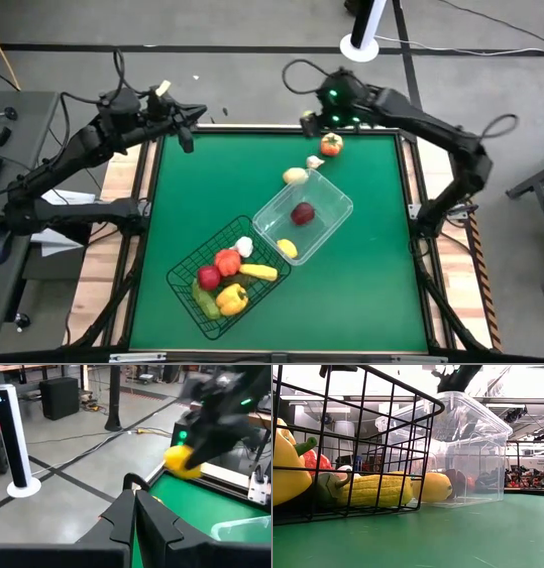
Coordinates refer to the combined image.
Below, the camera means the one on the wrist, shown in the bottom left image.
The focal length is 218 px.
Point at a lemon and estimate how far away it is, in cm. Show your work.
Position in the image: (182, 459)
Edge pixels: (181, 445), (183, 478)
Size in the image = sqrt((183 - 181)^2 + (478 - 445)^2) = 33 px
Physical size ≈ 5.9 cm
Depth = focal length * physical size / size in the image = 218 * 5.9 / 33 = 39.0 cm
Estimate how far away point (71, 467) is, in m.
2.353
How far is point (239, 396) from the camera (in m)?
0.326
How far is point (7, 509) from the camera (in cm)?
179.0
